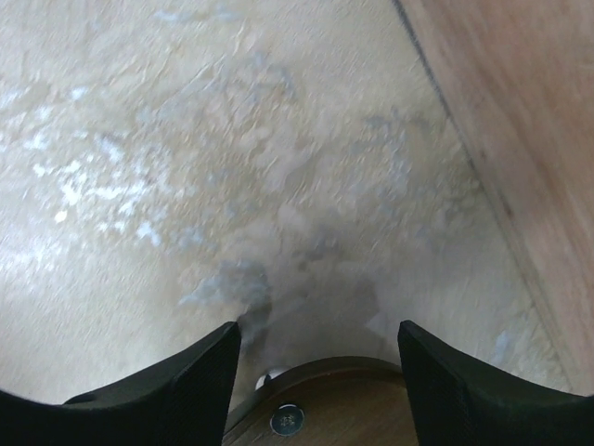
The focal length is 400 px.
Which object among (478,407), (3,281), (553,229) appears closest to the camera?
(478,407)

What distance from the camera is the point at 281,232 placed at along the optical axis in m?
0.154

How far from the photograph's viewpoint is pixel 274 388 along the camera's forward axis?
14.3cm

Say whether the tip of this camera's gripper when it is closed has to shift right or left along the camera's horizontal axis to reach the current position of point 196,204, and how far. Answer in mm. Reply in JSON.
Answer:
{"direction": "left", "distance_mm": 44}

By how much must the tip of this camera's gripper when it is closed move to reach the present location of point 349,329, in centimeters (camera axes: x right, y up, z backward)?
(1.3, -0.6, -1.8)

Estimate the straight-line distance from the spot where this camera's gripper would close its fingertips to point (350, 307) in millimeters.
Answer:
22

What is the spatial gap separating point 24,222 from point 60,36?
0.061 m

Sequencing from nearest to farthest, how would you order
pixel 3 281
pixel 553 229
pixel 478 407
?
pixel 478 407 → pixel 3 281 → pixel 553 229

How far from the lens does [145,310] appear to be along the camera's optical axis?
0.149 metres

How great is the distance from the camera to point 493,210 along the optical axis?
167mm

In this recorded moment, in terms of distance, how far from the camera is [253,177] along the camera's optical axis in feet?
0.489

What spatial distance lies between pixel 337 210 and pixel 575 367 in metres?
0.138

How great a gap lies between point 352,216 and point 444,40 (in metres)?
0.074

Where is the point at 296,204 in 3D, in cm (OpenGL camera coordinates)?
(0.0, 0.7, -15.3)

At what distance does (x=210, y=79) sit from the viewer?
14.2 centimetres

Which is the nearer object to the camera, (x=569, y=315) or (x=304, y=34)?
(x=304, y=34)

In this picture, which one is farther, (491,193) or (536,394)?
(491,193)

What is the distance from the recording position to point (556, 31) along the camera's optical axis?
0.148 meters

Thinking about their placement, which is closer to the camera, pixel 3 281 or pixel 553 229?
pixel 3 281

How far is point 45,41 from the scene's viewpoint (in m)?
0.132

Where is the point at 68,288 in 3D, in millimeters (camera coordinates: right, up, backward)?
(-79, -23, -144)

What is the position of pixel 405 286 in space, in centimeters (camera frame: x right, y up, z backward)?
(4.5, -2.7, -16.5)

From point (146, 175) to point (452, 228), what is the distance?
0.121 metres

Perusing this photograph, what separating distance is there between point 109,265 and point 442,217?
128 millimetres

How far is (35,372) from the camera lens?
0.146 meters

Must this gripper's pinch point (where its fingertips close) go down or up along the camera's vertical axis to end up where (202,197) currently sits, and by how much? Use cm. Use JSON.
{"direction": "up", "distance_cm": 4.7}
